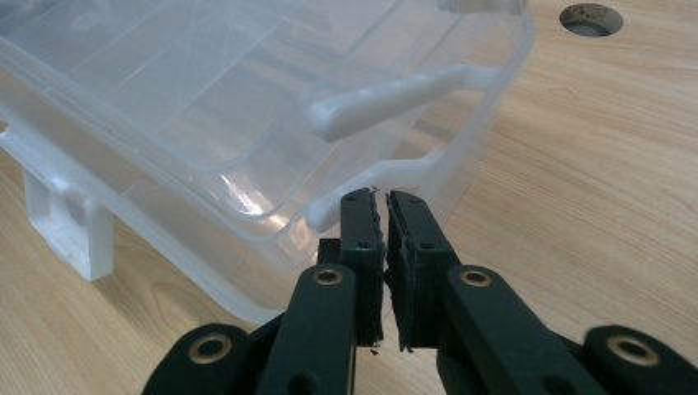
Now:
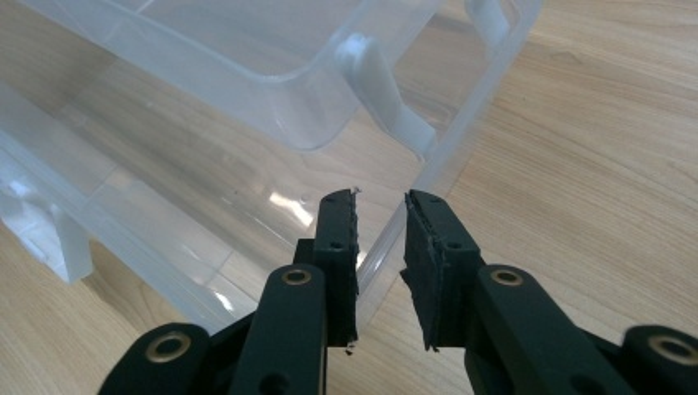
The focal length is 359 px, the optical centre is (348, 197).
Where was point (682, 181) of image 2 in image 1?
[675, 206]
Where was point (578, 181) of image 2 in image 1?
[577, 203]
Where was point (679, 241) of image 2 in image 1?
[675, 261]
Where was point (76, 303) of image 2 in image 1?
[89, 301]
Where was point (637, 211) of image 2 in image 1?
[634, 232]
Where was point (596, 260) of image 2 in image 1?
[595, 277]
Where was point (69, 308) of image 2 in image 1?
[82, 306]
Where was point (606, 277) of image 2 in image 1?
[605, 293]
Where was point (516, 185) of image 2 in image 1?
[517, 204]
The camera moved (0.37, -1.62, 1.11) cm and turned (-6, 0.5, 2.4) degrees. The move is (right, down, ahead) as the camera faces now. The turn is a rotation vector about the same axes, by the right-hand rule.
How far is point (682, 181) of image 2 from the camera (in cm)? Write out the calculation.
In image 1: (675, 206)
Lens distortion: small
Without the rotation = (675, 206) rotated by (6, -0.5, -2.4) degrees = (670, 155)
Parallax in y = 155 − 181 = -26 px
Pixels from centre = 155 − 197 = -42 px
Depth = (focal length × move down − pixels from centre × move ahead) / parallax = (359 × (-1.62) − (-42) × 1.11) / (-26) = (-581.58 − (-46.62)) / (-26) = -534.96 / (-26) = 20.6 cm
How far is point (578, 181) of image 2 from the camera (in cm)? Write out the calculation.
In image 1: (577, 203)
Lens distortion: small
Without the rotation = (577, 203) rotated by (6, -0.5, -2.4) degrees = (573, 156)
Parallax in y = 156 − 181 = -25 px
Pixels from centre = 156 − 197 = -41 px
Depth = (focal length × move down − pixels from centre × move ahead) / parallax = (359 × (-1.62) − (-41) × 1.11) / (-25) = (-581.58 − (-45.51)) / (-25) = -536.07 / (-25) = 21.4 cm
